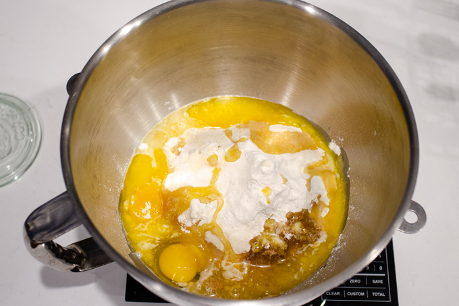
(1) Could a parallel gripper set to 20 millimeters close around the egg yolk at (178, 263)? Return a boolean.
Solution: False
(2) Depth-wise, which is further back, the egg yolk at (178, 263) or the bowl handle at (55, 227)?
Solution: The egg yolk is the more distant one.
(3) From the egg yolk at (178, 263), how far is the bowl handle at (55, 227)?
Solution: Approximately 12.2 centimeters.
